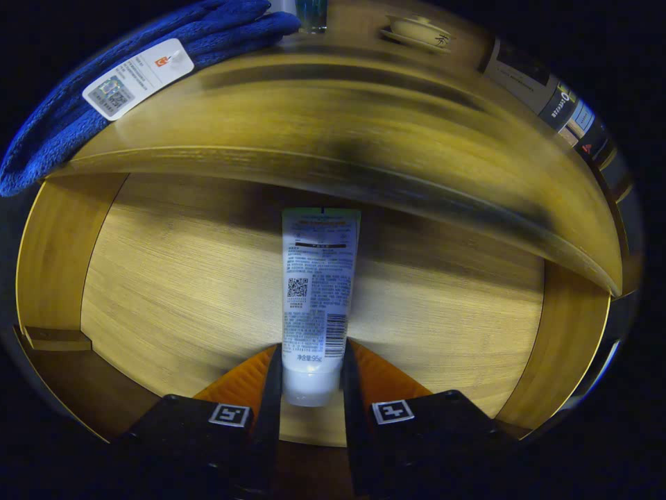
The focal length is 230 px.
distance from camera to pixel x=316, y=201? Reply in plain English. The range from the camera to pixel x=316, y=201 is 17.2 cm.
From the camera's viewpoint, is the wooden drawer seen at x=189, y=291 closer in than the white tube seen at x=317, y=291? no
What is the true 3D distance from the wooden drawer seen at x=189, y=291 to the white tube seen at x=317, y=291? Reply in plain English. As the crow flies, the wooden drawer seen at x=189, y=291 to the white tube seen at x=317, y=291 is 11.1 cm.
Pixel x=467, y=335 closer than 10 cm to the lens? no
